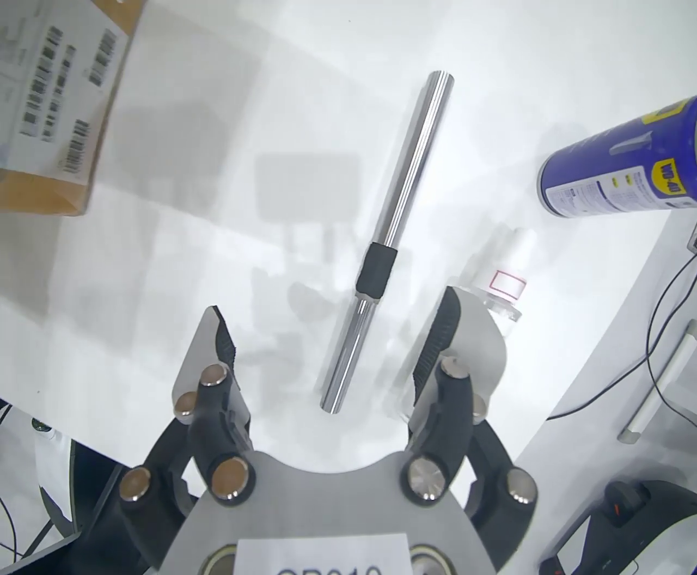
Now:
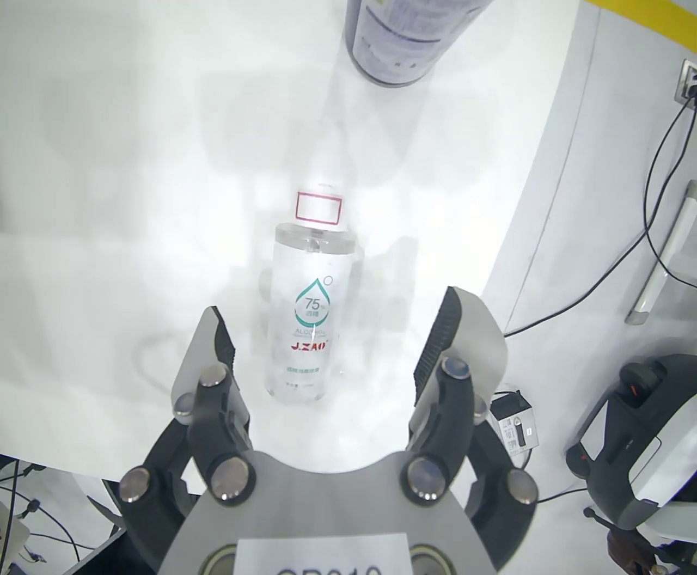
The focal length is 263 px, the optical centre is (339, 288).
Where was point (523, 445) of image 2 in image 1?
hidden
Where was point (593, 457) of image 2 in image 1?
[568, 573]
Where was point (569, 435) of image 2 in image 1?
[546, 547]
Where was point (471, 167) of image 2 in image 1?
[587, 283]
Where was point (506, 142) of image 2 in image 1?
[612, 272]
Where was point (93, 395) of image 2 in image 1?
hidden
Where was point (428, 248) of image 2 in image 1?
[544, 334]
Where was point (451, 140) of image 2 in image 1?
[579, 261]
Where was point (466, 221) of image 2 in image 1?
[574, 321]
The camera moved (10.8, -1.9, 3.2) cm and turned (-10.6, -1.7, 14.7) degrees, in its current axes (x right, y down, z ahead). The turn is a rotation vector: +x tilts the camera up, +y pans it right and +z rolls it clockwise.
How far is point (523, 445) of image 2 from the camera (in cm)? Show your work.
Same point in image 1: hidden, so can't triangulate
Depth by eye ≈ 97.4 cm
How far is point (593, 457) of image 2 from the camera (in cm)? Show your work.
Same point in image 1: (568, 573)
Lens distortion: too large to triangulate
Depth by eye ≈ 101.1 cm
